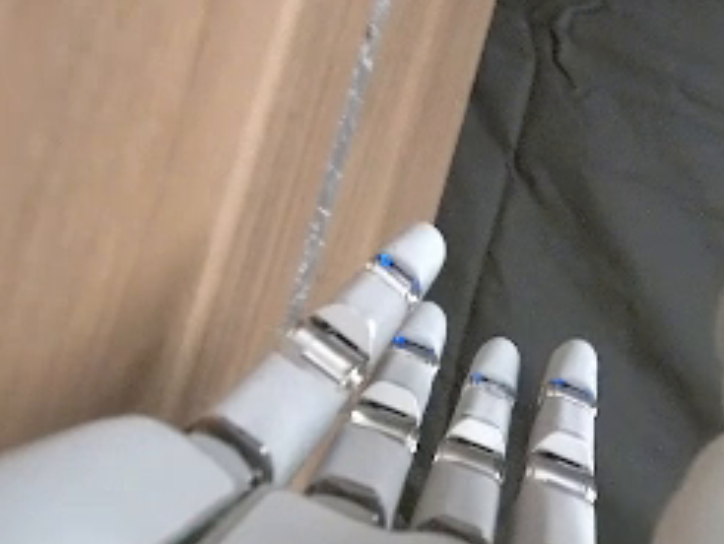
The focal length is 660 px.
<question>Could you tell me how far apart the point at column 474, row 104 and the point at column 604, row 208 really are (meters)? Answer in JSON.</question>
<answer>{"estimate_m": 0.141}</answer>
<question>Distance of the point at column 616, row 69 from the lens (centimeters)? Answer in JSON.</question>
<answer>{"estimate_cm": 59.1}</answer>
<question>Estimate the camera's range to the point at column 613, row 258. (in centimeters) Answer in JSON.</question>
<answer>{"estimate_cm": 54.4}</answer>
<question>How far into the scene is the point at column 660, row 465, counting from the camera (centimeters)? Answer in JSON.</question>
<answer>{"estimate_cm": 49.4}</answer>
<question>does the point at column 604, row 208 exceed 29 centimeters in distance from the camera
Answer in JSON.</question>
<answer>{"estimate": true}</answer>
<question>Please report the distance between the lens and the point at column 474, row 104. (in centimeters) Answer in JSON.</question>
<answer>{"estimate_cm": 59.3}</answer>
